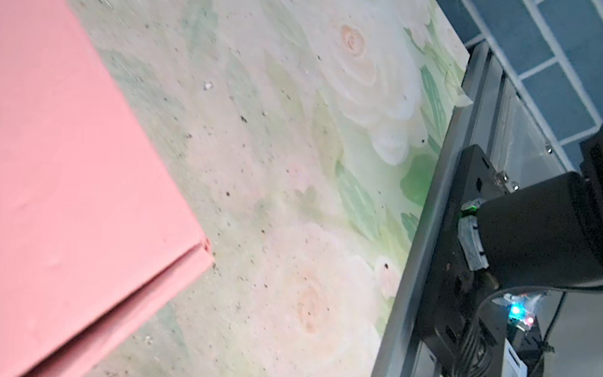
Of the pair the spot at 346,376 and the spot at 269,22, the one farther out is the spot at 269,22.
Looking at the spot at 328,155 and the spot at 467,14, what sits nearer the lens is the spot at 328,155.
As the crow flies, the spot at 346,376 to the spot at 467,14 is 48.1 cm.
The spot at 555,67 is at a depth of 58.0 cm.
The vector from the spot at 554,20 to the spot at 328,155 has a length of 40.9 cm.
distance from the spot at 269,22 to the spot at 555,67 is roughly 42.9 cm
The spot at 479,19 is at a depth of 57.6 cm.
